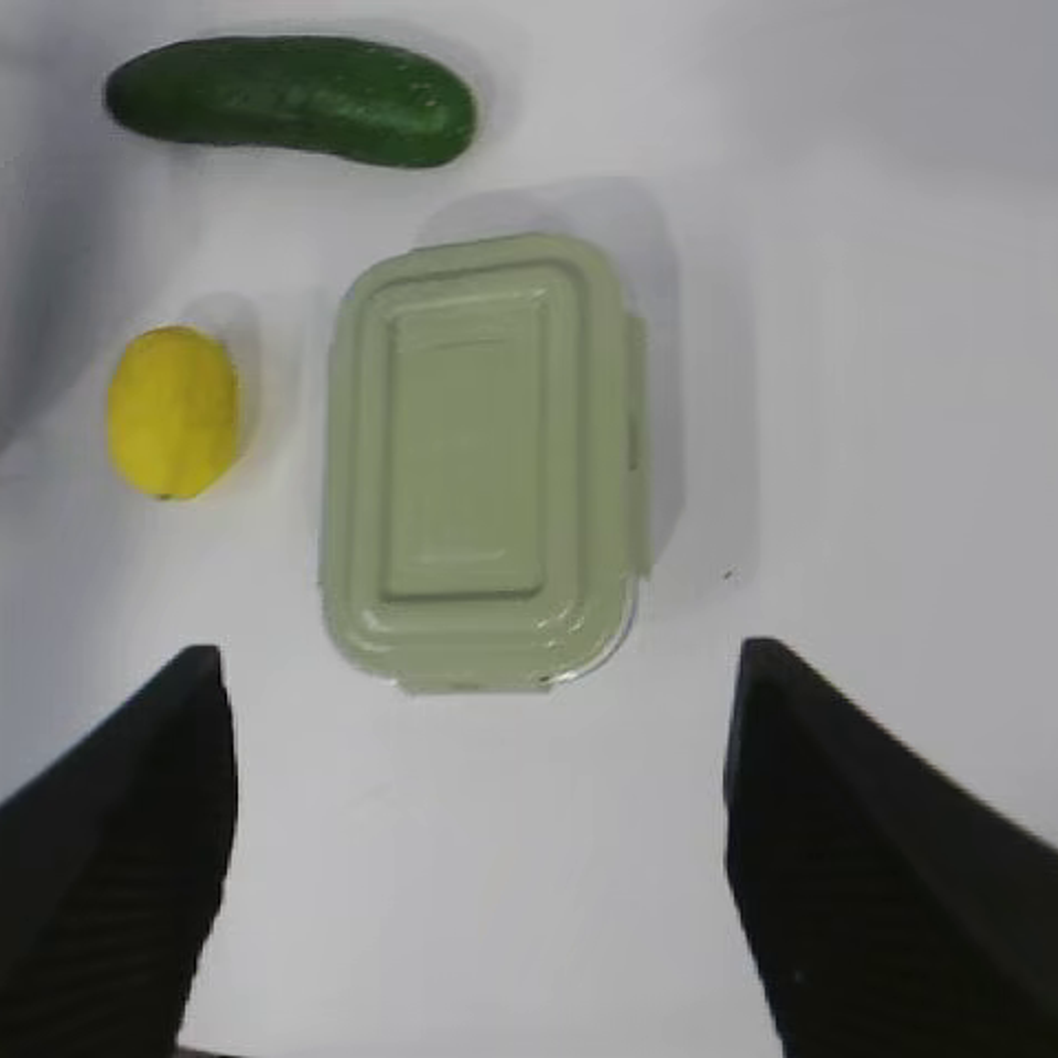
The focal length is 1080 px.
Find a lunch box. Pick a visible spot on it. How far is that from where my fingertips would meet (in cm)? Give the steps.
Where the fingertips would meet: at (473, 716), depth: about 12.1 cm
Lunch box: at (479, 463), depth: about 33.6 cm
Ahead = object depth - fingertip depth = 33.6 - 12.1 = 21.5 cm
Right of the fingertips: about 0.0 cm
Down from the fingertips: about -3.3 cm
Distance = sqrt(ahead^2 + right^2 + down^2) = sqrt(21.5^2 + 0.0^2 + (-3.3)^2) = 21.8 cm
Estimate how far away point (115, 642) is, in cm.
43.2
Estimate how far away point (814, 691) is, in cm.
10.4
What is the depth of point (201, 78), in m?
0.429
